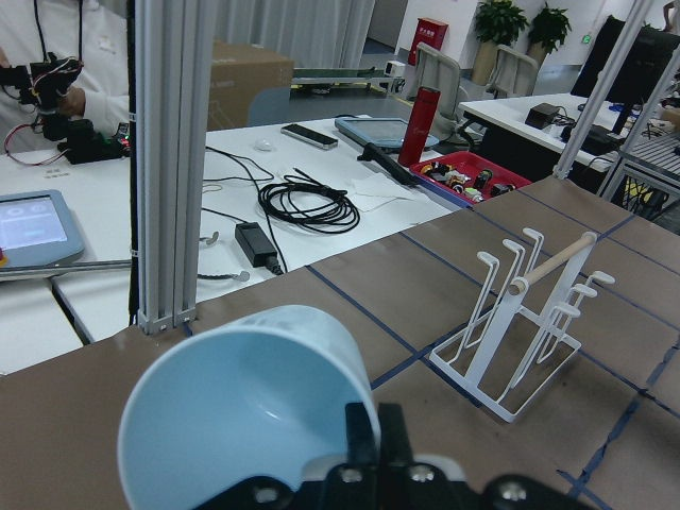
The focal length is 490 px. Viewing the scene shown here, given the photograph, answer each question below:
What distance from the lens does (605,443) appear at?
0.615 m

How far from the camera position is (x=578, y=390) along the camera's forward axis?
2.257ft

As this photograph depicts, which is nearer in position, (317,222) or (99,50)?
(317,222)

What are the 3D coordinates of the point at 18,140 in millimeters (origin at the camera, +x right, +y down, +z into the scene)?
(-753, -271, 1141)

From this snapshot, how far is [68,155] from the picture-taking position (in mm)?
1071

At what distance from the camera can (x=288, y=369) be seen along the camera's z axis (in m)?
0.218

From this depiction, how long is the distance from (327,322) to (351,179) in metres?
1.122

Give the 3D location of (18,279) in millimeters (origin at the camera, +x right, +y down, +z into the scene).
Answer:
(-489, 35, 741)

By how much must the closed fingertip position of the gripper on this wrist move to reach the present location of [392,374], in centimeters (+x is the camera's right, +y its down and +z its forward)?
(5.2, 9.5, 48.0)

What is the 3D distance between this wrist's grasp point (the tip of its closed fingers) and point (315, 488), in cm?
4.8

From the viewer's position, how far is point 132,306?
606 millimetres

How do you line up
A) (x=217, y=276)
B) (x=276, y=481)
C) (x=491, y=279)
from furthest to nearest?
(x=217, y=276)
(x=491, y=279)
(x=276, y=481)

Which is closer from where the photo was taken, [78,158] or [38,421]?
[38,421]

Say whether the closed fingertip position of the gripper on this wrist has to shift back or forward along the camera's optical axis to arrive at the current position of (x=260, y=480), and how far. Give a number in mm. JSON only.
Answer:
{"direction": "back", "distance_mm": 53}

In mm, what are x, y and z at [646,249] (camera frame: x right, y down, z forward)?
(699, -18, 1133)

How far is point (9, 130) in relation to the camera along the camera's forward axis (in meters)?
1.149

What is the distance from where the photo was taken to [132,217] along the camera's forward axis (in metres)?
0.537

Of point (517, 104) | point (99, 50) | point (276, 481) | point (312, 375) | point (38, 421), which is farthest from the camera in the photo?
point (517, 104)

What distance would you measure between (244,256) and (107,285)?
23.7 centimetres

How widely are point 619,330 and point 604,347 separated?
75mm

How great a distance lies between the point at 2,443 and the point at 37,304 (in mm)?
299

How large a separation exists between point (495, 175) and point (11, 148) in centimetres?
126.4

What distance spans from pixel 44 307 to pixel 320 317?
663 mm

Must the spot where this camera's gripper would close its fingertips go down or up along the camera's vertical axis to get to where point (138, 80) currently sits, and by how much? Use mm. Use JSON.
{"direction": "up", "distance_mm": 217}

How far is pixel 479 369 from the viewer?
620mm

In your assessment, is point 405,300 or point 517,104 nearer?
point 405,300

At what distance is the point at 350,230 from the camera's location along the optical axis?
107.6cm
